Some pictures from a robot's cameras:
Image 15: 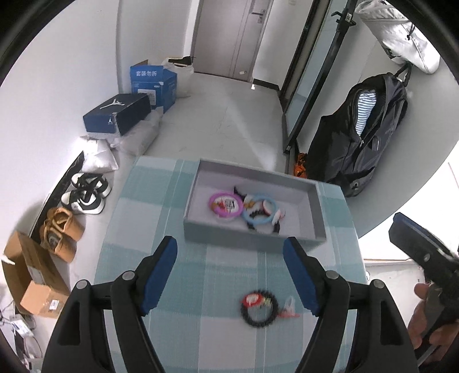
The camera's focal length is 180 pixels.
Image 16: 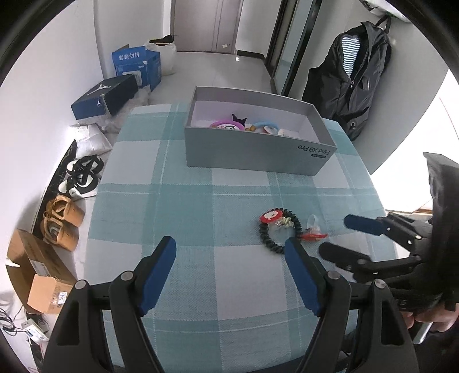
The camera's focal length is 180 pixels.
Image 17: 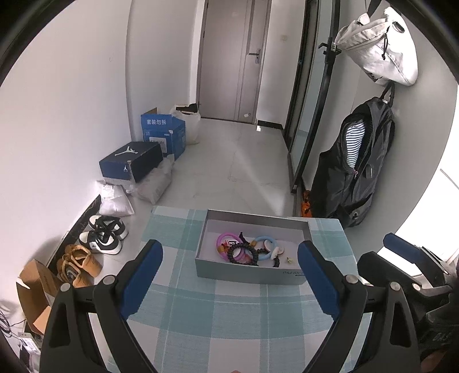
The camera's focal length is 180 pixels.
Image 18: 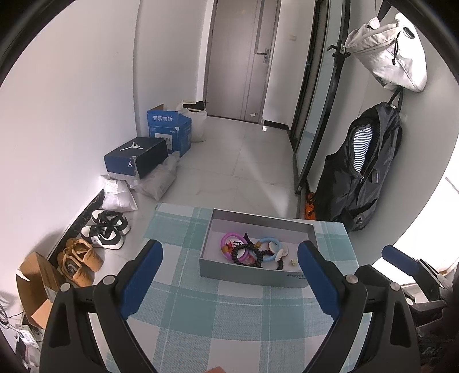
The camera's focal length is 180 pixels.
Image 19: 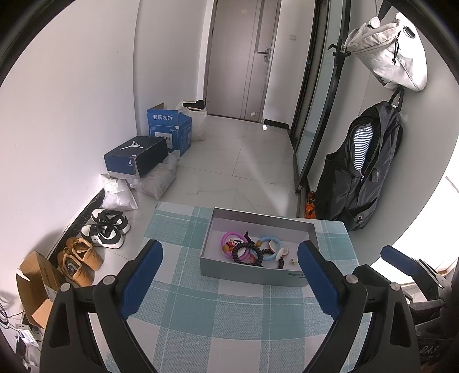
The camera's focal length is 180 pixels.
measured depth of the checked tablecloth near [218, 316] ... 214 millimeters.
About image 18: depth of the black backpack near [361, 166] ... 401 millimeters.
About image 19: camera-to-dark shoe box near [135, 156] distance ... 797 millimeters.
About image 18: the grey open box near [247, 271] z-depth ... 225 millimeters.
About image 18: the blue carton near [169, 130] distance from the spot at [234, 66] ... 1457 millimeters.
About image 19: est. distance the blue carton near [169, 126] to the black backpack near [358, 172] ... 1204 millimeters.
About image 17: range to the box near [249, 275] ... 239 millimeters.
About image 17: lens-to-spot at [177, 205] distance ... 979 millimeters.
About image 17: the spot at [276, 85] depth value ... 1912 millimeters.
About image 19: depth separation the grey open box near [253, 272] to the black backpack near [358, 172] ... 156 millimeters.
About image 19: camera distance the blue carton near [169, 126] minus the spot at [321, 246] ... 855 millimeters.
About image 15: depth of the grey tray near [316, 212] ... 237 millimeters.
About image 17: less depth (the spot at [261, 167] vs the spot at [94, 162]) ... The spot at [94, 162].
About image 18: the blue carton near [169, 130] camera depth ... 1195 millimeters.
